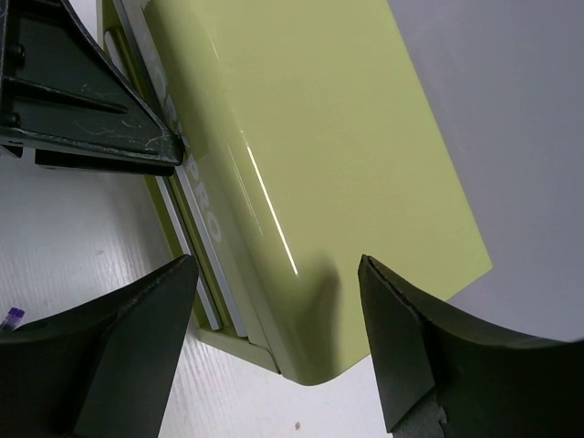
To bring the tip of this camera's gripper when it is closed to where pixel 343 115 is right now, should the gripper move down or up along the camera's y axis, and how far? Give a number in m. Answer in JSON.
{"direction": "up", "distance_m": 0.073}

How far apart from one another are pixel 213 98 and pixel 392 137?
9.9 cm

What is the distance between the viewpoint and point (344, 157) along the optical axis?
0.592 feet

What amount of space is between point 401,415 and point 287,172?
10.8 cm

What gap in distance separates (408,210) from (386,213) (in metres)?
0.016

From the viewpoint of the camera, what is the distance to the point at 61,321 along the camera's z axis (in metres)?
0.078

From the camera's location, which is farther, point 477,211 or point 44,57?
point 477,211

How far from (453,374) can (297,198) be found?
111mm

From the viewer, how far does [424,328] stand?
79 millimetres

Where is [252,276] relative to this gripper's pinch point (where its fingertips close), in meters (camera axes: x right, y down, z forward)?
(-0.012, 0.008, 0.019)

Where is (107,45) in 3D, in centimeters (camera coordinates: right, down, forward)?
(-14.4, -14.0, 27.6)

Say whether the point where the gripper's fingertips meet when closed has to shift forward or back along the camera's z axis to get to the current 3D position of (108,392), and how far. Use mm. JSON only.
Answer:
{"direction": "back", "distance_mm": 71}

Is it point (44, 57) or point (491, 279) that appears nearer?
point (44, 57)

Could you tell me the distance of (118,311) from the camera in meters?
0.086

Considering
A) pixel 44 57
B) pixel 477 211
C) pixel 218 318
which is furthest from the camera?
pixel 477 211

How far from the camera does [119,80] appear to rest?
0.172 m

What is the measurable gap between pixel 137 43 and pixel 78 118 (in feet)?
0.231

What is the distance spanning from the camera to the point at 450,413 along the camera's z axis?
0.224 ft

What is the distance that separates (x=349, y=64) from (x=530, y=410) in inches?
7.23

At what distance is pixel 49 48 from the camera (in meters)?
0.159

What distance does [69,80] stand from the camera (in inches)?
6.38

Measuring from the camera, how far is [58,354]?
61 millimetres

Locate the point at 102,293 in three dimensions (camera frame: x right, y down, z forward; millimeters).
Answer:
(-161, 58, 301)

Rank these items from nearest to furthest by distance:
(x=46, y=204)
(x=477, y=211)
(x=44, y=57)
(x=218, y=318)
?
(x=44, y=57) < (x=218, y=318) < (x=46, y=204) < (x=477, y=211)

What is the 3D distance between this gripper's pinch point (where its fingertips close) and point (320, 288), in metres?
0.026

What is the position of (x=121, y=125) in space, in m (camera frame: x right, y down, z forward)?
(-0.084, -0.049, 0.174)

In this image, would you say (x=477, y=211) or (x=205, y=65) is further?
(x=477, y=211)
